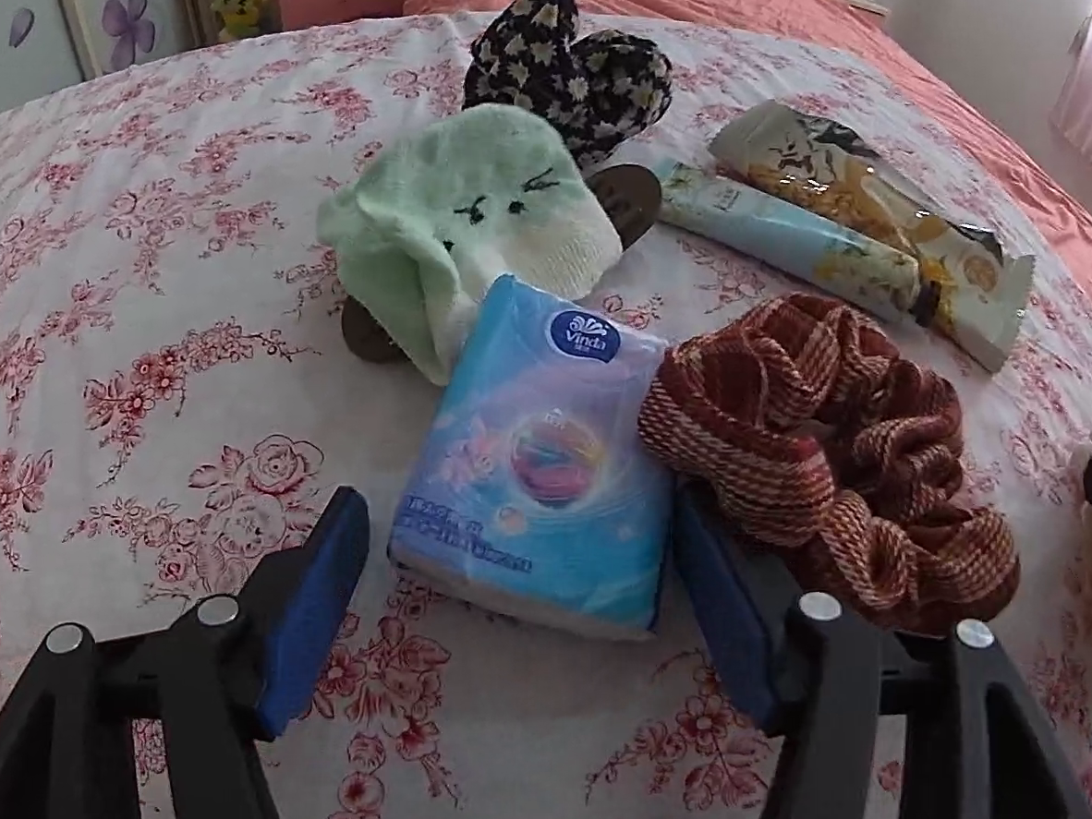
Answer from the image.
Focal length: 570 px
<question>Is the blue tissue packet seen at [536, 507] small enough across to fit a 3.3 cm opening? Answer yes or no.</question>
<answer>no</answer>
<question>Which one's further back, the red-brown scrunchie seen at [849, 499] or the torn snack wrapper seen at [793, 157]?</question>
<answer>The torn snack wrapper, by depth.</answer>
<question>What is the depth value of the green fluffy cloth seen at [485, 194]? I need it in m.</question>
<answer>0.15 m.</answer>
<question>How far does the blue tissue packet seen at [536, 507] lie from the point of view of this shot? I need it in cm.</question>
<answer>Roughly 10 cm from the viewpoint.</answer>
